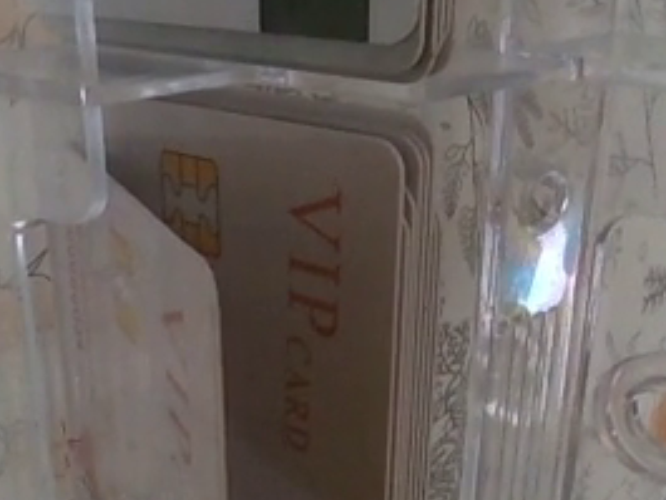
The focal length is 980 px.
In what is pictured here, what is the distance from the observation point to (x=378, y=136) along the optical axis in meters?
0.094

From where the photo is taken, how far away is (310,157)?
3.88 inches

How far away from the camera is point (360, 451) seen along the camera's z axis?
4.13 inches

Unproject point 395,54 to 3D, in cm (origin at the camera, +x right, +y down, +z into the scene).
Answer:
(0.5, -1.8, 9.2)

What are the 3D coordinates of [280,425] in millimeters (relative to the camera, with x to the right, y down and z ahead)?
(-6, 20, 112)

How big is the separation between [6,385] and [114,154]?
0.044 metres

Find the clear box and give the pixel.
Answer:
(609, 207)

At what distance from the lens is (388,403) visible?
0.332 ft

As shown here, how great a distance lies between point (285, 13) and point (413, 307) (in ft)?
0.102

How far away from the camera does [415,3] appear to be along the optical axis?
8.9 centimetres

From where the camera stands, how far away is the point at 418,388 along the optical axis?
0.103 meters

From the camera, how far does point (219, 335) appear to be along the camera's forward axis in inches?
4.45

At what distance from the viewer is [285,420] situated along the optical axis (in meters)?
0.111
